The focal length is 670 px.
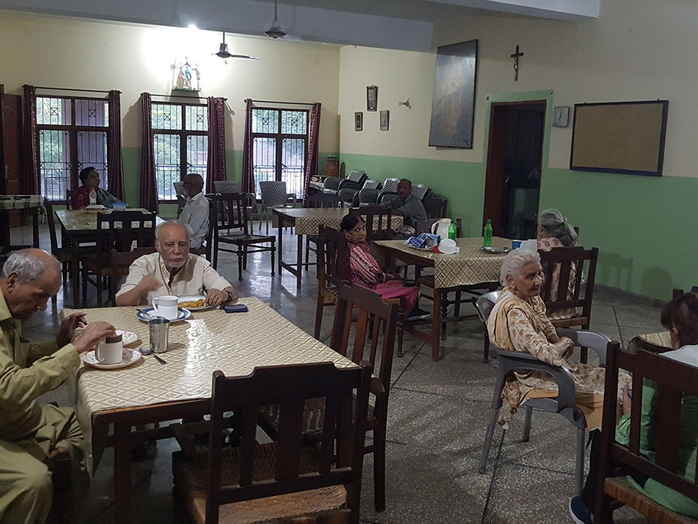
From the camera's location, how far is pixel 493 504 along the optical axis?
2.70 meters

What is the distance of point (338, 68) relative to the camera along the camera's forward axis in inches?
503

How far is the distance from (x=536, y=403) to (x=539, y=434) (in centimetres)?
76

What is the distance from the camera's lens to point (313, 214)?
22.5 ft

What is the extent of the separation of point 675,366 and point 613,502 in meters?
0.56

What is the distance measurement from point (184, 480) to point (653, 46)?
6.10m

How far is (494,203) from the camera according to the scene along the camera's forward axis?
348 inches

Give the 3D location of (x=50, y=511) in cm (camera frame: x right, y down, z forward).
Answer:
(-91, 76, 202)

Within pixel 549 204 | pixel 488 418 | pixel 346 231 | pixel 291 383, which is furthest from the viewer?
pixel 549 204

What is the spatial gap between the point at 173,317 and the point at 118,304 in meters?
0.52

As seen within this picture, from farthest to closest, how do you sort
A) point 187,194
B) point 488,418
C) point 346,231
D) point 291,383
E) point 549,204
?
point 549,204
point 187,194
point 346,231
point 488,418
point 291,383

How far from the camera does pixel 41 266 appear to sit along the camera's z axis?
2012 mm

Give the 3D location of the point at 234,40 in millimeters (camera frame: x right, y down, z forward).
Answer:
(-2017, -3885, 11761)

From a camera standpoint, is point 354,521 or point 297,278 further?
point 297,278

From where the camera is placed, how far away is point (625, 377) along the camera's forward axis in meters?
2.58

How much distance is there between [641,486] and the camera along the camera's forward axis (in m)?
1.95

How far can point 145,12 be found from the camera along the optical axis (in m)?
7.89

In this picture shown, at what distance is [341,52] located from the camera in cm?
1270

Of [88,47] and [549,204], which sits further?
[88,47]

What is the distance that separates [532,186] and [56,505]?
25.9 feet

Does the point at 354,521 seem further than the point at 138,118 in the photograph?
No

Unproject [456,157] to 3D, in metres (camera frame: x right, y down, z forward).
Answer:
(1.50, -1.45, 9.37)

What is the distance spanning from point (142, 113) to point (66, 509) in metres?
10.0
